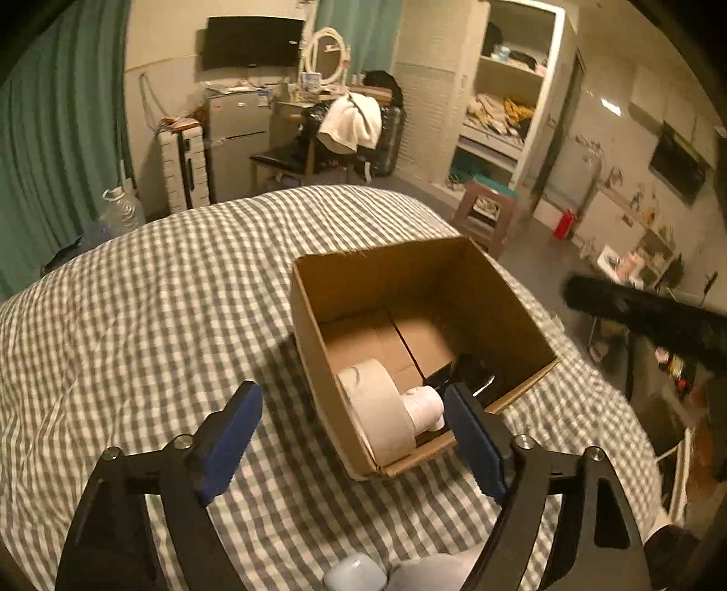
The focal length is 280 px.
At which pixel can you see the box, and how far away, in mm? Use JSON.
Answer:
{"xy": [522, 313], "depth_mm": 270}

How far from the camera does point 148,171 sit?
4.372 feet

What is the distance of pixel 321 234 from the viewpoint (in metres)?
0.445

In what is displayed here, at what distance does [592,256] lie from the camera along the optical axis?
219.0 cm

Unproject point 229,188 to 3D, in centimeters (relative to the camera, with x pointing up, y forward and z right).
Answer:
(72.9, 154.8, -81.7)

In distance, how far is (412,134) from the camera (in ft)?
7.055

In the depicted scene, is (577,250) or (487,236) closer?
(487,236)

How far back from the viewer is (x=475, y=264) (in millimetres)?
320

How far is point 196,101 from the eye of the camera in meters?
1.234

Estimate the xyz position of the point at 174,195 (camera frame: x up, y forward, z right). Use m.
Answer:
(0.629, 1.301, -1.080)

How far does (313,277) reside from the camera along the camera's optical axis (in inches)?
10.40

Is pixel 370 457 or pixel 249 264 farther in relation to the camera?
pixel 249 264

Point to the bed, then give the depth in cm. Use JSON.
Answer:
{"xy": [159, 318], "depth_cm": 27.0}

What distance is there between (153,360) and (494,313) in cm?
39.7

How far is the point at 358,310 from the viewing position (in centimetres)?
33.6

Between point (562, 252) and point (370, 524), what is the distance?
9.568ft

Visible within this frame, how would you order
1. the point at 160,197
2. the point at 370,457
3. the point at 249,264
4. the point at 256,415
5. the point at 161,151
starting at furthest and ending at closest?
the point at 160,197 → the point at 161,151 → the point at 249,264 → the point at 370,457 → the point at 256,415

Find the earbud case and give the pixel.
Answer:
(355,576)

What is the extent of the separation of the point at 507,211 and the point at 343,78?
160.3 cm

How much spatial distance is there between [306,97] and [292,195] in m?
1.657
